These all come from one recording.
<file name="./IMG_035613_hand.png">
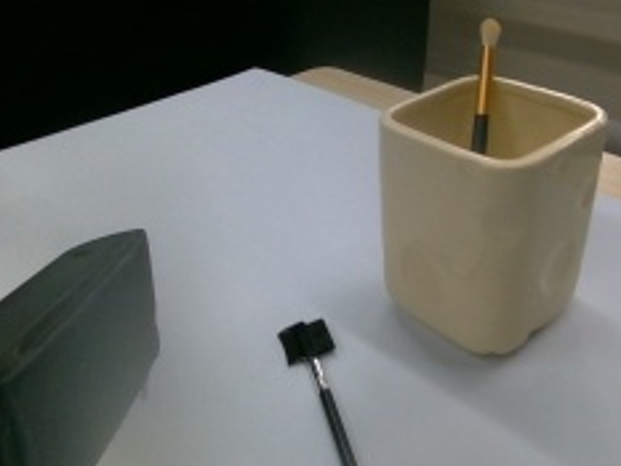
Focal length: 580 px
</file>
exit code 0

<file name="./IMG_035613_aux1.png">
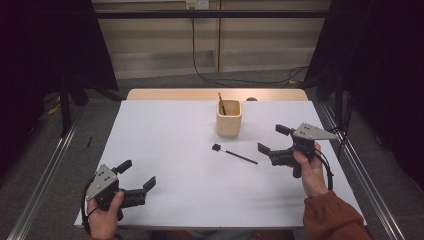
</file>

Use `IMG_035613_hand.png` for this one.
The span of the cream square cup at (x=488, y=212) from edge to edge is 10 cm.
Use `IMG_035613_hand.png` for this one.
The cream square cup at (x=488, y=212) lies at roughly 23 cm from the camera.
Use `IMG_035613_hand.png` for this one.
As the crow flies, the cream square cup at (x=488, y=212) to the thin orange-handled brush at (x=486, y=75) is 9 cm.
